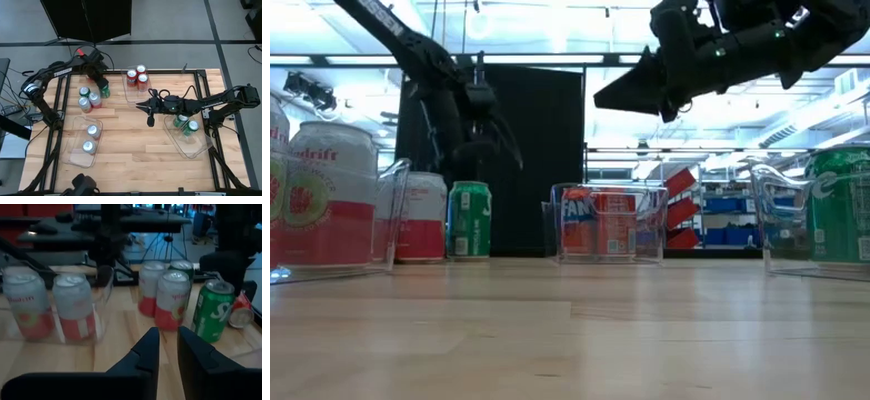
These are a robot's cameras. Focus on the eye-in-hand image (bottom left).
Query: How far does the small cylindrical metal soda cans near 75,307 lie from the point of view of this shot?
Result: 32.4 cm.
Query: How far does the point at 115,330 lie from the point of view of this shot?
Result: 40.5 cm.
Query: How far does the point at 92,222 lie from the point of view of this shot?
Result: 96.3 cm.
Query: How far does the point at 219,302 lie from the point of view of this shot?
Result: 29.3 cm.
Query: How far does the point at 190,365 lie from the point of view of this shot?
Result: 7.5 cm.
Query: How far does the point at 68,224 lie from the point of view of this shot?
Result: 102.1 cm.
